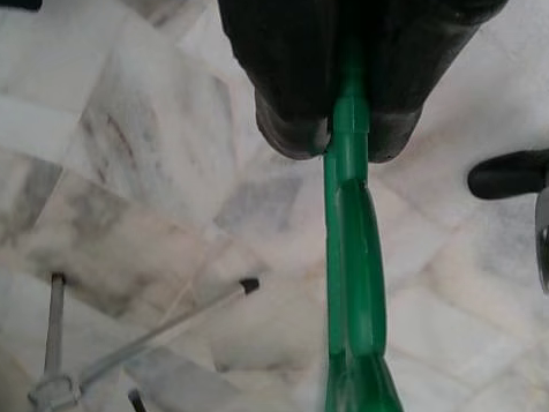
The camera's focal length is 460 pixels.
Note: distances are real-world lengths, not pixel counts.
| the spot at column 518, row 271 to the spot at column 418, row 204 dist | 201 millimeters |
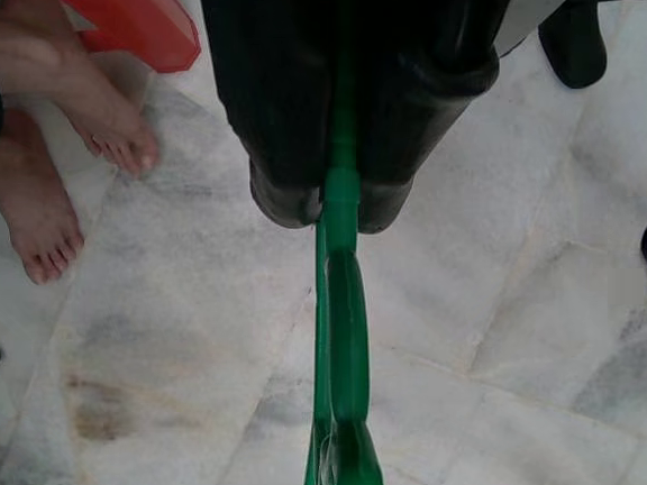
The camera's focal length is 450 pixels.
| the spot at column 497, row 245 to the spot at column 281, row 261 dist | 307 millimeters |
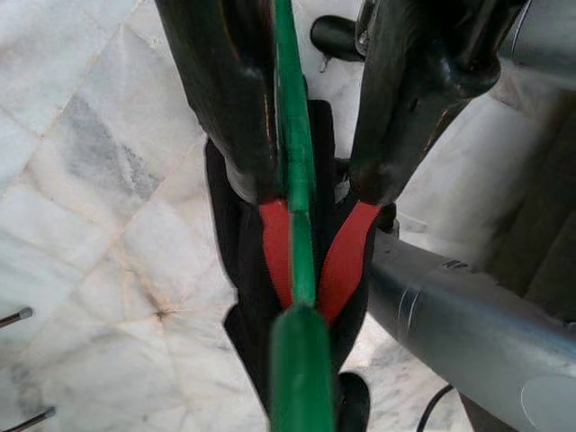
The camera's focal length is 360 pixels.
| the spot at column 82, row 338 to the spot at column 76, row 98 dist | 637 millimeters |
